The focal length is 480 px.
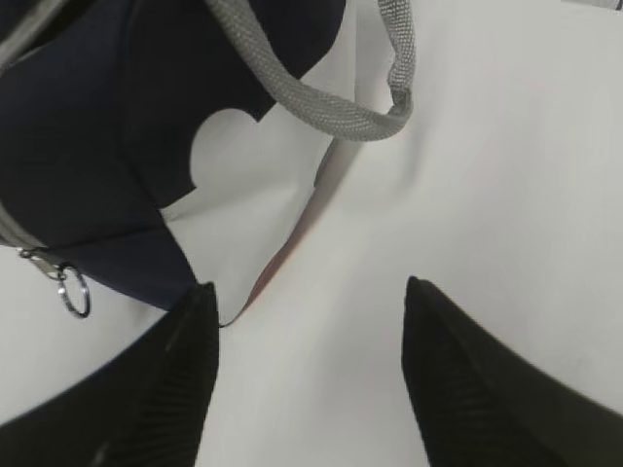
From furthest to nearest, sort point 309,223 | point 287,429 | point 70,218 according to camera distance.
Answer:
point 309,223, point 287,429, point 70,218

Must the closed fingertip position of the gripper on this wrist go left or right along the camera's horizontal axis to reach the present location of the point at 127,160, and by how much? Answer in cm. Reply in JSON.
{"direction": "left", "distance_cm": 6.5}

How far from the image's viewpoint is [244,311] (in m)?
0.293

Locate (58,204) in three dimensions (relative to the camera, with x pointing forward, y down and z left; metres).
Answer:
(0.177, -0.004, 0.094)

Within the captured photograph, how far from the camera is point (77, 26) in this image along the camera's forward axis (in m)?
0.149

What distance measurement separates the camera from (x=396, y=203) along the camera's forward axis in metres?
0.321

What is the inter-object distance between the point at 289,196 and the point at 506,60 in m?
0.226

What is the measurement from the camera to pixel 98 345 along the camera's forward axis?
29.0 centimetres

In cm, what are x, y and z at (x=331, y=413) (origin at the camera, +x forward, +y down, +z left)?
(25.6, 10.6, -0.9)

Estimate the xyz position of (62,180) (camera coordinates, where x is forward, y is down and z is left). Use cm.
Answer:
(16.9, -1.2, 8.8)

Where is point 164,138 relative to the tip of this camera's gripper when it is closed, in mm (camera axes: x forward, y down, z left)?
(61, -55, 55)

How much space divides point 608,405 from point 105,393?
25.7 cm

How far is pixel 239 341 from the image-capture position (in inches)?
11.14

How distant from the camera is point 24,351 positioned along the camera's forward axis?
0.294 metres

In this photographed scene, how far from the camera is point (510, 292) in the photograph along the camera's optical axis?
28.0 centimetres

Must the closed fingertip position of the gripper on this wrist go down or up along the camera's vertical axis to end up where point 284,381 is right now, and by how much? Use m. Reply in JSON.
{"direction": "down", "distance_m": 0.067}

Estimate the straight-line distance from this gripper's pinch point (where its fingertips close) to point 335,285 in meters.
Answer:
0.175

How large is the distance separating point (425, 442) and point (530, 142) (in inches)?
11.07

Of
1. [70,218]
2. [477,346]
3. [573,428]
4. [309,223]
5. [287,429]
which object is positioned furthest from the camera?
[309,223]

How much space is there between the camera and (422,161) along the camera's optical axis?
1.106 ft

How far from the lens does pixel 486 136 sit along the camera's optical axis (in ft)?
1.123

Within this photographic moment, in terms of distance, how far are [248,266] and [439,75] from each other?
0.222 metres

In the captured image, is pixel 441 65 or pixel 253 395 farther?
pixel 441 65

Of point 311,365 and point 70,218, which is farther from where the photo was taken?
point 311,365

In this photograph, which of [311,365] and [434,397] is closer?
[434,397]

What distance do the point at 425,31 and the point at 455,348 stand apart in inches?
14.83

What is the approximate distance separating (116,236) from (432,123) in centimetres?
24.2
